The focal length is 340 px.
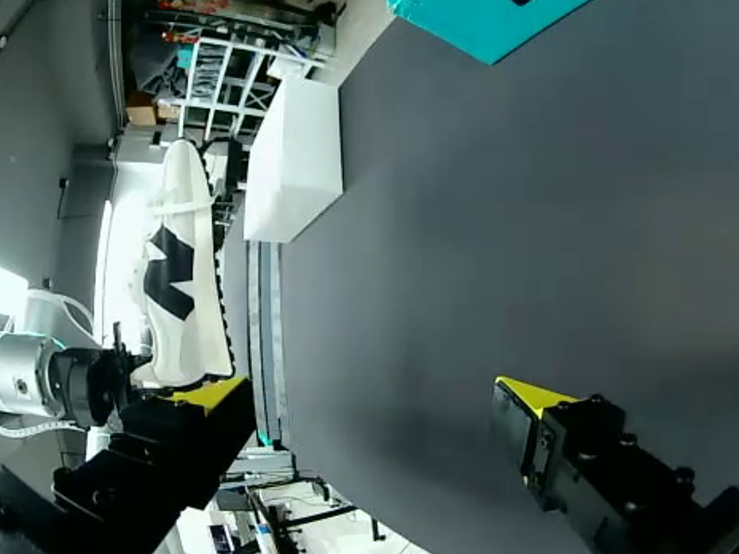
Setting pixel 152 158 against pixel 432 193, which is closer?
pixel 432 193

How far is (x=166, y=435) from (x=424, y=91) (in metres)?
0.532

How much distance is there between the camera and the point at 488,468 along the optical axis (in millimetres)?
339

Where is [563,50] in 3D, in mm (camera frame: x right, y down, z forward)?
(209, -242, 253)

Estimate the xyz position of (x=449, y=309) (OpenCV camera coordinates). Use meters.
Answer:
(0.102, 0.042, 0.415)

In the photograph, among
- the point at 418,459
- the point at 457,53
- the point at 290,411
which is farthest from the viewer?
the point at 290,411

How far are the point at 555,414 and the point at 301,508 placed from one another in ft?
13.470

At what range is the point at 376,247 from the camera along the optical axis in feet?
1.869

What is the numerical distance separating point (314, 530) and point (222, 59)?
17.545ft

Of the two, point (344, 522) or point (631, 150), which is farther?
point (344, 522)

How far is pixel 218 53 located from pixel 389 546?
4.657 m

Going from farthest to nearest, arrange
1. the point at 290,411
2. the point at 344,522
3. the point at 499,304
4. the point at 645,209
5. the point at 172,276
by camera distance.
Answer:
the point at 344,522 → the point at 290,411 → the point at 499,304 → the point at 172,276 → the point at 645,209

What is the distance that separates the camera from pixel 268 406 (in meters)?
1.304

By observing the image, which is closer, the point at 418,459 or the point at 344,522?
the point at 418,459

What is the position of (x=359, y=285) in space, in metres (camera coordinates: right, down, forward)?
(-0.019, 0.016, 0.617)

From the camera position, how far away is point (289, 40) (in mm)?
2739

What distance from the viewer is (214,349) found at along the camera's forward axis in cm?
32.2

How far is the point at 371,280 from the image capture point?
57.9cm

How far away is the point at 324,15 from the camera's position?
2.884 meters

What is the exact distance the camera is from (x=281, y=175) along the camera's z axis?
2.023 ft

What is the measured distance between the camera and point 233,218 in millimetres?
3667

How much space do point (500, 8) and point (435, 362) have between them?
442mm

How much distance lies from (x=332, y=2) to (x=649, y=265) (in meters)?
4.424
